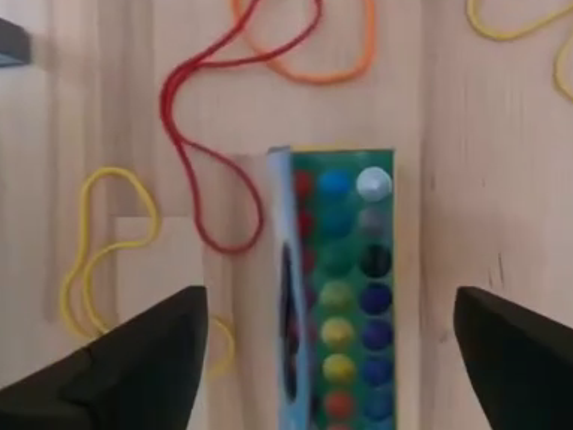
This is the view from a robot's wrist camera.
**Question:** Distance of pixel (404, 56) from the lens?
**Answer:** 7.5 inches

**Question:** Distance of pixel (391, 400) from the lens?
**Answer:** 4.0 inches

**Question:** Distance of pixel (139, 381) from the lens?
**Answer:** 2.8 inches

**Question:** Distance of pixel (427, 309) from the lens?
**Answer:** 7.7 inches

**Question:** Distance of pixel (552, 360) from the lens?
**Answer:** 2.8 inches

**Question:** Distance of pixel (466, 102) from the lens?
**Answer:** 7.4 inches

